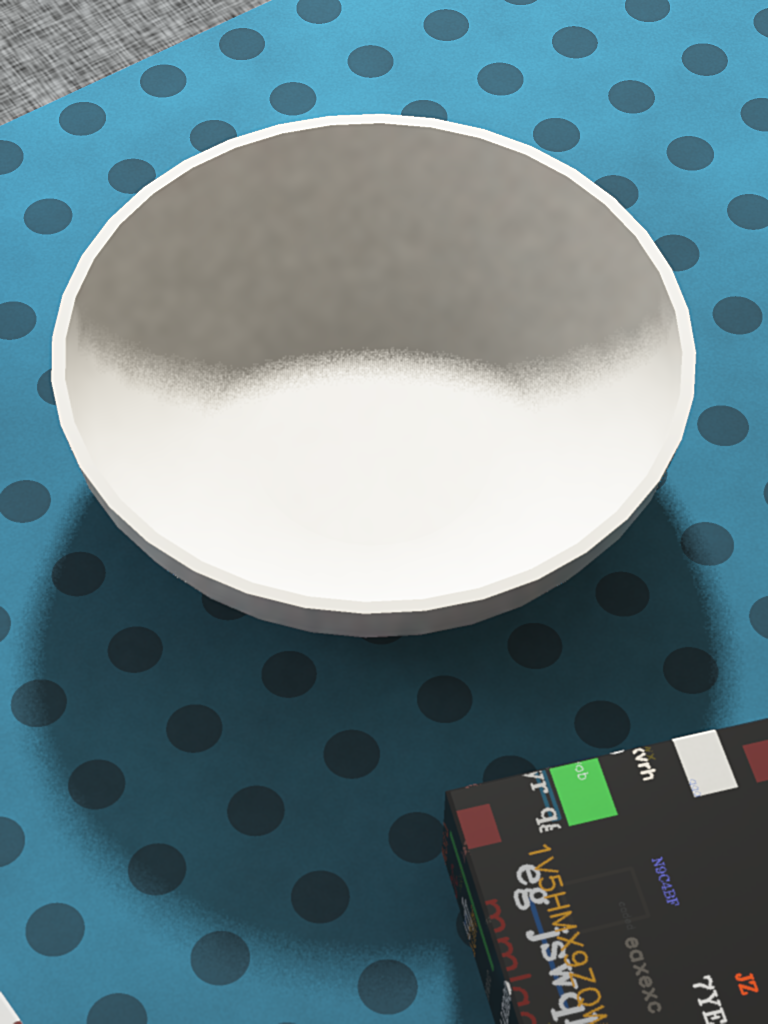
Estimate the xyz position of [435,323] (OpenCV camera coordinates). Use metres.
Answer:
(0.013, -0.046, 0.618)

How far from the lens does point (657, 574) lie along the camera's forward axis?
581mm

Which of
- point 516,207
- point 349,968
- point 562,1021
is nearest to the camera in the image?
point 562,1021

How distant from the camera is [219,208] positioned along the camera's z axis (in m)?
0.608

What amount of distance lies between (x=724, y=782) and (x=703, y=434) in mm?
115

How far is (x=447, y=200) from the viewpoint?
0.616 metres

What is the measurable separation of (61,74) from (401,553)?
1.311 m

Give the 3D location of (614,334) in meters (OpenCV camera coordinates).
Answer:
(0.054, -0.042, 0.596)

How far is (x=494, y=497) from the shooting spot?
0.588 metres

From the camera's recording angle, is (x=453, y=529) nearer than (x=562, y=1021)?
No

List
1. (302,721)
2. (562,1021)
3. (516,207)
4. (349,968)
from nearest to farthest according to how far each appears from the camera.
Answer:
(562,1021) < (349,968) < (302,721) < (516,207)

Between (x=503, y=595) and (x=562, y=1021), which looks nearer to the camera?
(x=562, y=1021)

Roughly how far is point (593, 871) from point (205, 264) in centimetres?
18.9

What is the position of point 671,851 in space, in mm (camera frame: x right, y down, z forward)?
(58, 68, 507)

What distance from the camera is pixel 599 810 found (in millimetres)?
512

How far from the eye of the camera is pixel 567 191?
599 millimetres

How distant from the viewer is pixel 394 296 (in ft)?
2.033

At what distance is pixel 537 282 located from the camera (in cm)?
61.1

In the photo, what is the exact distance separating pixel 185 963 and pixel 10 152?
0.779ft

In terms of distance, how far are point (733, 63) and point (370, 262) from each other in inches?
5.04

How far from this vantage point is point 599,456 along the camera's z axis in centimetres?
58.4

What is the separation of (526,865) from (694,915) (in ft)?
0.114

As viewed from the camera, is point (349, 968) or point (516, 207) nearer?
point (349, 968)
